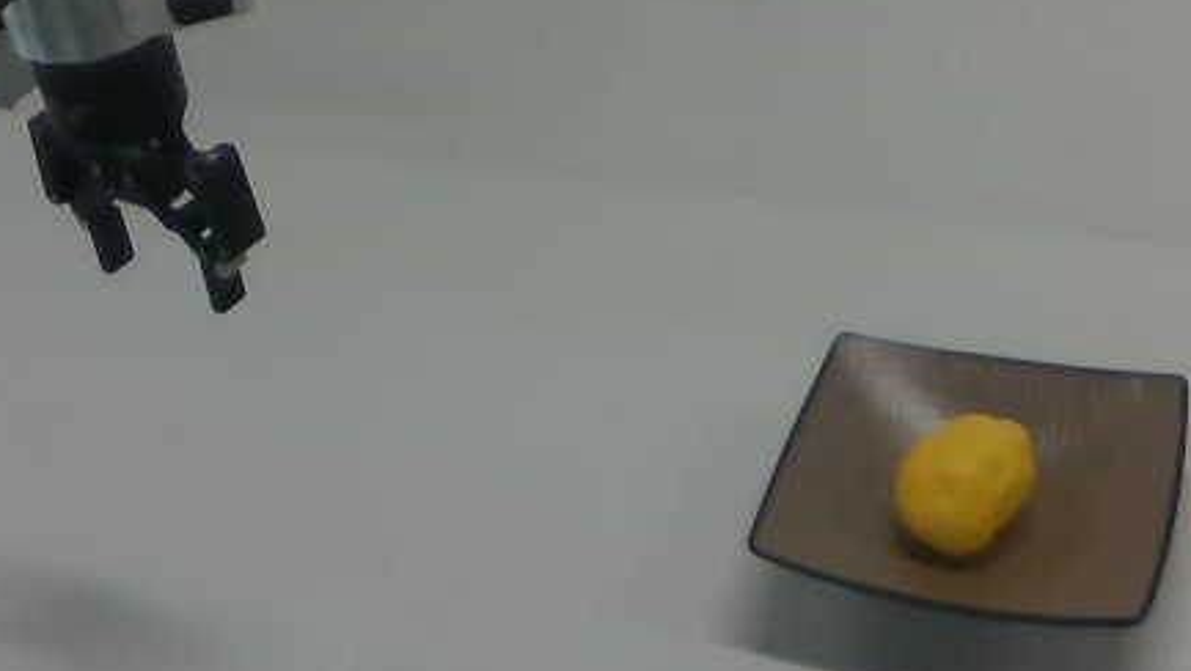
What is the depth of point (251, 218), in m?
0.898
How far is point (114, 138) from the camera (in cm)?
87.0
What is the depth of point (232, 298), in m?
0.926
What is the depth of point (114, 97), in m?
0.858
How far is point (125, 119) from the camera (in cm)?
86.6
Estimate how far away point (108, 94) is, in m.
0.857
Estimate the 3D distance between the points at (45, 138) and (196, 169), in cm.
12.4
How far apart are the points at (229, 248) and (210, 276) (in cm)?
3.5
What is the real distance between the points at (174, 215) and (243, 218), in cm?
3.7
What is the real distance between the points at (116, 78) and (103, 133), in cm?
3.3
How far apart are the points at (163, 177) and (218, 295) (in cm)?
7.7
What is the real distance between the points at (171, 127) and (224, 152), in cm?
3.1
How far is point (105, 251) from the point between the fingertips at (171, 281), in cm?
4.6
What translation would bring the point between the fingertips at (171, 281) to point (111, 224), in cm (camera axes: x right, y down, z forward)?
-3.7, -3.4, 1.1
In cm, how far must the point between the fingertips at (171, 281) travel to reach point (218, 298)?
5.2
